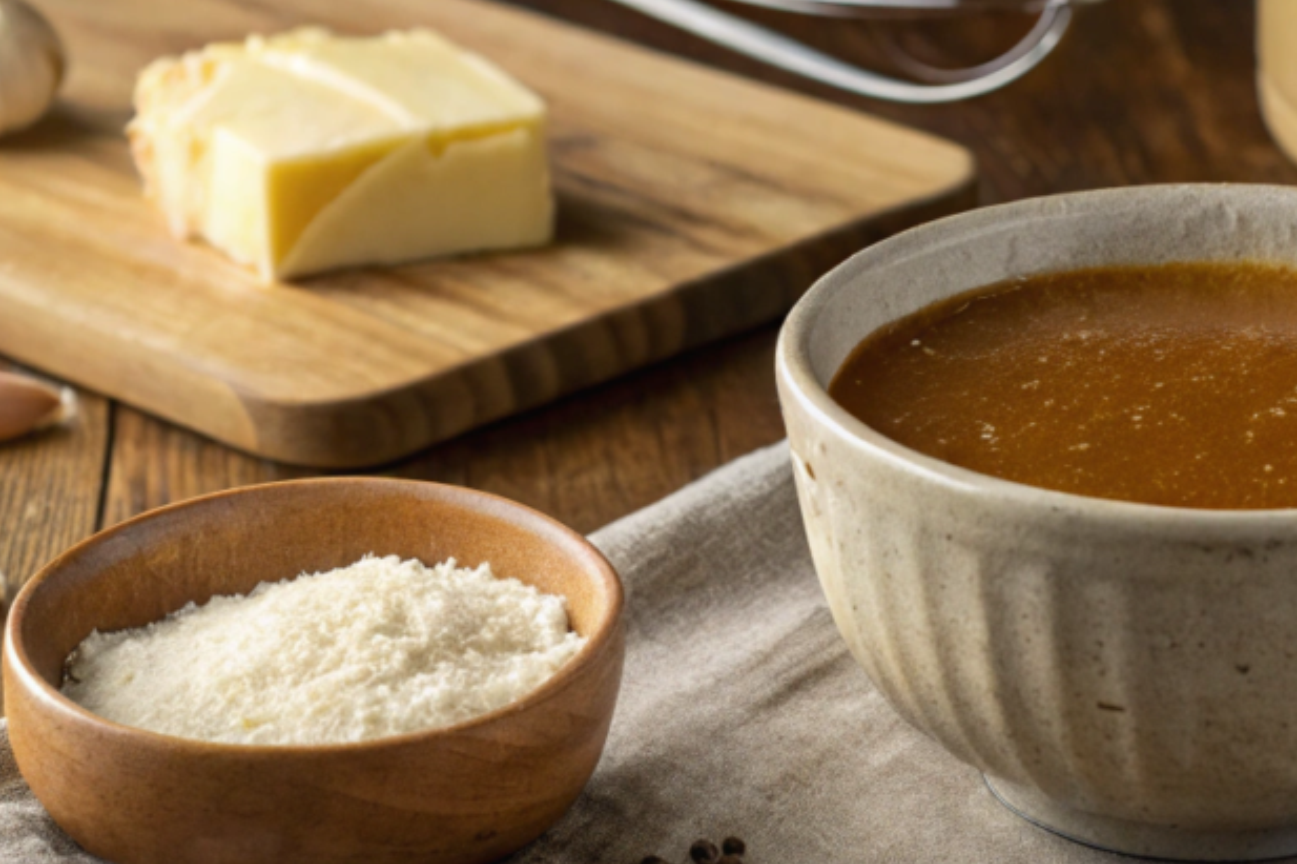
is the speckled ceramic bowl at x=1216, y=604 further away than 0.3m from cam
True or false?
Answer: true
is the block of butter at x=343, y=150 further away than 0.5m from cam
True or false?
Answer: true
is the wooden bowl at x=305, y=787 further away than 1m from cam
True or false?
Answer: false
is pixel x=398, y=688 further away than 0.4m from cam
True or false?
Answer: true
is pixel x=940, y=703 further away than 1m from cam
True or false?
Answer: false
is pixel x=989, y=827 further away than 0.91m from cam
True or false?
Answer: false
